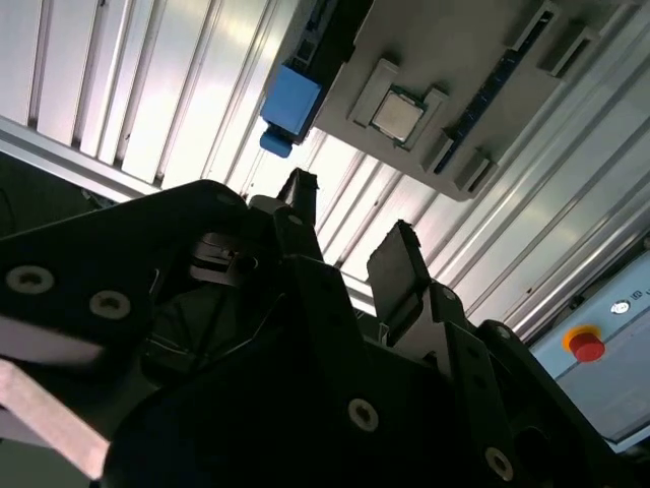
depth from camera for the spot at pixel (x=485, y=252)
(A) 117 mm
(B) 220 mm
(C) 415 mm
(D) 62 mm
C
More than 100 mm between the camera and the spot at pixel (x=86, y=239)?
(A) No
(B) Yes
A
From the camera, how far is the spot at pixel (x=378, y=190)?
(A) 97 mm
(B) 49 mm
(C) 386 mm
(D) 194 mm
C
